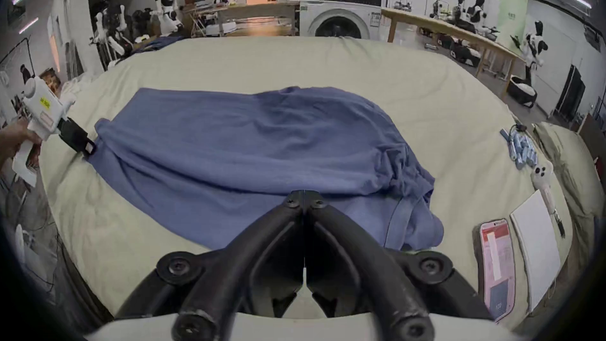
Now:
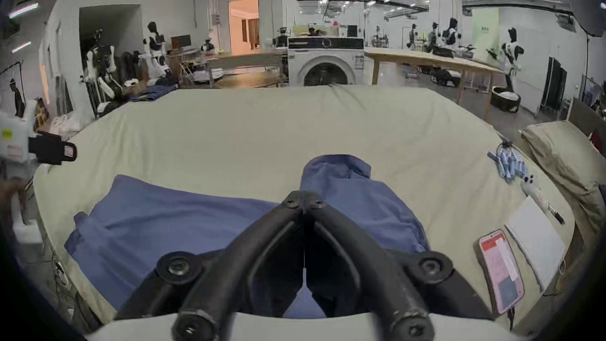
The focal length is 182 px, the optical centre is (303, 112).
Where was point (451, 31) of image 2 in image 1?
[477, 9]
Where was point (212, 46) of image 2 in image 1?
[225, 0]
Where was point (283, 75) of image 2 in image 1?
[295, 28]
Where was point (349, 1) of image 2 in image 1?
out of view
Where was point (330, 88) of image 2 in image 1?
[340, 39]
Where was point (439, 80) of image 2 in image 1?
[459, 57]
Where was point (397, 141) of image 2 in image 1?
[402, 94]
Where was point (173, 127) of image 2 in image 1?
[171, 70]
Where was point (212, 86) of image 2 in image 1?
[221, 36]
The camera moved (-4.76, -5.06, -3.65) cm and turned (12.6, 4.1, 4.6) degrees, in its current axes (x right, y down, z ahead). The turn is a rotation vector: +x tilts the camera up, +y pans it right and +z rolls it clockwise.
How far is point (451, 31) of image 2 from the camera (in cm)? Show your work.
Same point in image 1: (477, 9)
Lens distortion: too large to triangulate
Estimated depth ≈ 278.1 cm
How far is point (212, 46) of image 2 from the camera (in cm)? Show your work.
Same point in image 1: (225, 0)
Lens distortion: too large to triangulate
Estimated depth ≈ 345.9 cm
